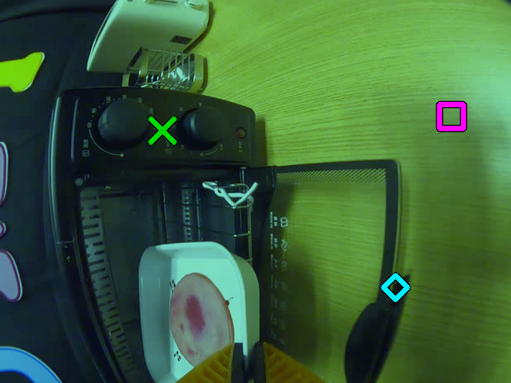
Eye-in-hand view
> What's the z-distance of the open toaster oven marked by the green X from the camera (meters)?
0.173
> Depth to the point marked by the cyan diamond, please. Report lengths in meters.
0.160
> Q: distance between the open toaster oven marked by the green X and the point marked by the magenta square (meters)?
0.202
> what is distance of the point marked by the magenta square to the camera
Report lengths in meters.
0.140
